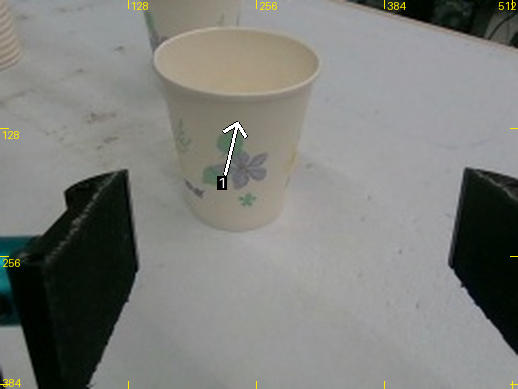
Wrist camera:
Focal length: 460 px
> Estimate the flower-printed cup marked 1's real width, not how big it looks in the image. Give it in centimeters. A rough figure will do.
Around 6 cm.
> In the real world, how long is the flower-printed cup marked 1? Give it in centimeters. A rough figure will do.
Around 10 cm.
